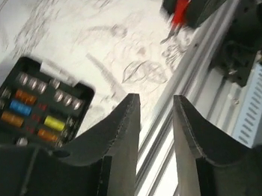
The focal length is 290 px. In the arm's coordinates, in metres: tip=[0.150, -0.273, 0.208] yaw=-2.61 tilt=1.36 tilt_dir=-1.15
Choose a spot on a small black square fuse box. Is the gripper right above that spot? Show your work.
Small black square fuse box: pixel (35, 111)
Spot straight below the gripper: (65, 155)
Offset right in the picture ~ -0.040 m
Offset up in the picture ~ 0.037 m
Picture right, in the arm's axes = (cos(yaw), sin(yaw)) = (cos(-2.61), sin(-2.61)) = (-0.862, -0.507)
Picture up, in the arm's axes = (-sin(yaw), cos(yaw)) = (0.507, -0.862)
Move = offset right * picture right + offset up * picture up = -0.040 * (-0.862, -0.507) + 0.037 * (0.507, -0.862) = (0.053, -0.012) m
Target = tip + move = (0.150, -0.273) + (0.053, -0.012) = (0.203, -0.285) m
Distance to move = sqrt(0.053**2 + (-0.012)**2) = 0.054 m
Lined up (within 0.02 m)? 0.054 >= 0.02, so no
